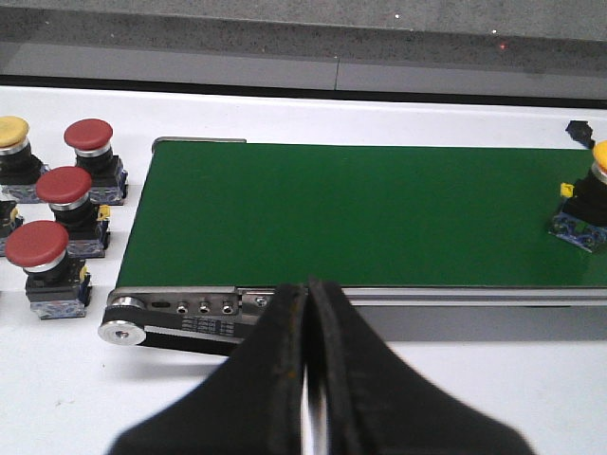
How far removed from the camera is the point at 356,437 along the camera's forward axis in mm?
61

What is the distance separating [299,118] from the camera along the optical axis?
55.2 centimetres

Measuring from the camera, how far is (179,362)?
1.096 ft

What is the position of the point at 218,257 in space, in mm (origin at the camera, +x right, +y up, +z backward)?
(-58, -35, -315)

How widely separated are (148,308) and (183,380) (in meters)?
0.064

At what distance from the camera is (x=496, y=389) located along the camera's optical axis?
1.096 ft

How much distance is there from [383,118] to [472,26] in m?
0.140

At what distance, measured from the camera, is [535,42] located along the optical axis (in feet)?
1.738

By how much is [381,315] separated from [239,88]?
0.341m

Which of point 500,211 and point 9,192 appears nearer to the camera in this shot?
point 500,211

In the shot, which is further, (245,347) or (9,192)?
(9,192)

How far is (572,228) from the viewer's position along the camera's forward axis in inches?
13.57

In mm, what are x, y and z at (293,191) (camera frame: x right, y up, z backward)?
(-9, 12, -366)

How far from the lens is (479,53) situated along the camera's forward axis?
54.0 cm

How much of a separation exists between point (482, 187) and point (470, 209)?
0.099ft

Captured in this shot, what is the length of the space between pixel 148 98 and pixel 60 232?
0.933 ft

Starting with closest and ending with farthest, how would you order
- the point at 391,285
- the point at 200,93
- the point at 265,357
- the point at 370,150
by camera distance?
the point at 265,357 < the point at 391,285 < the point at 370,150 < the point at 200,93

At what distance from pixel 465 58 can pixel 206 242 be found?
39.2 centimetres

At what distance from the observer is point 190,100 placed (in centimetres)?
56.0

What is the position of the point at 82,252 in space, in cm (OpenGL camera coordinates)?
(-18.2, -3.8, -38.4)

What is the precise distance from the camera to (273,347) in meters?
0.083

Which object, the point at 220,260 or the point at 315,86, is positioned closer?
the point at 220,260

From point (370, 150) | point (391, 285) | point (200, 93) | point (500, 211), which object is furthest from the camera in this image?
point (200, 93)
